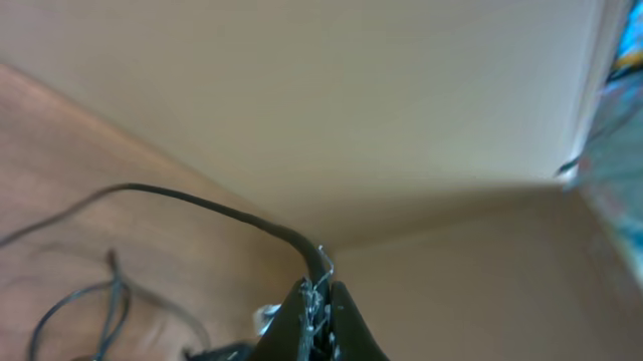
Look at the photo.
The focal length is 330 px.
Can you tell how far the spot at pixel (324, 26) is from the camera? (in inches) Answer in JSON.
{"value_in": 17.2}
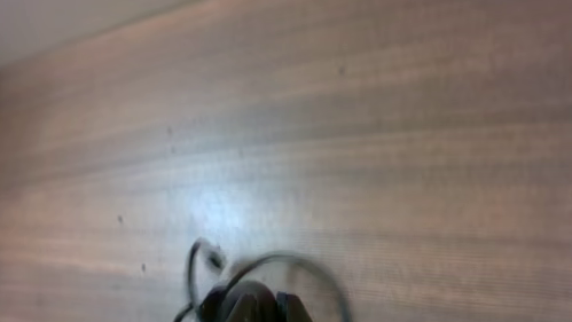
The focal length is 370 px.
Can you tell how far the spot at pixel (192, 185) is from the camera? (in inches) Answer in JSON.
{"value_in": 17.3}
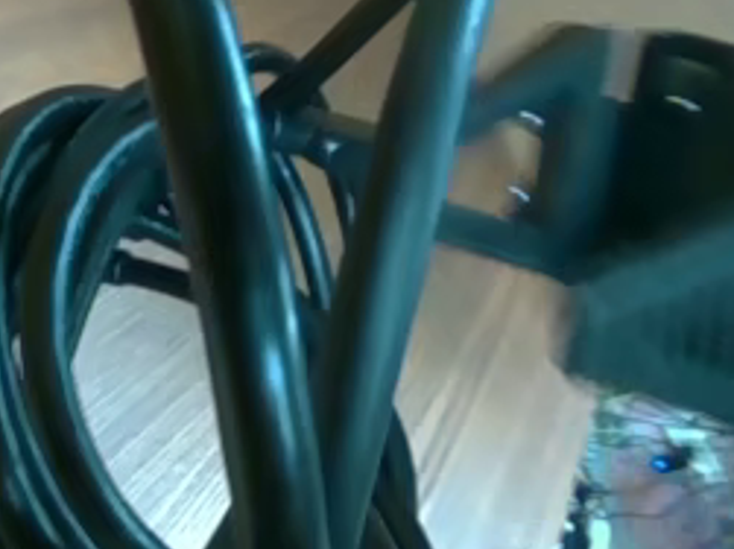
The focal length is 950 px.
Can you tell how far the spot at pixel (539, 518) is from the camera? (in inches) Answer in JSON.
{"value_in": 29.6}
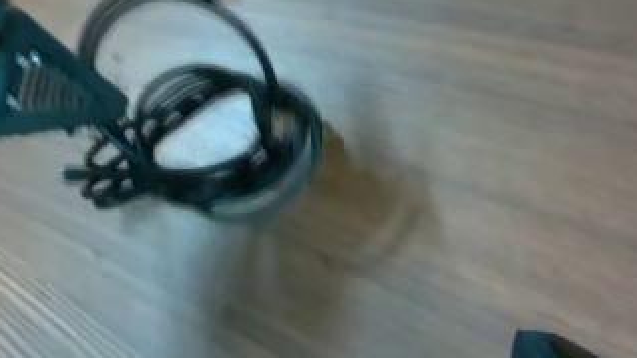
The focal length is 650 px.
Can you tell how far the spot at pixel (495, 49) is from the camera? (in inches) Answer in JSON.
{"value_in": 16.2}
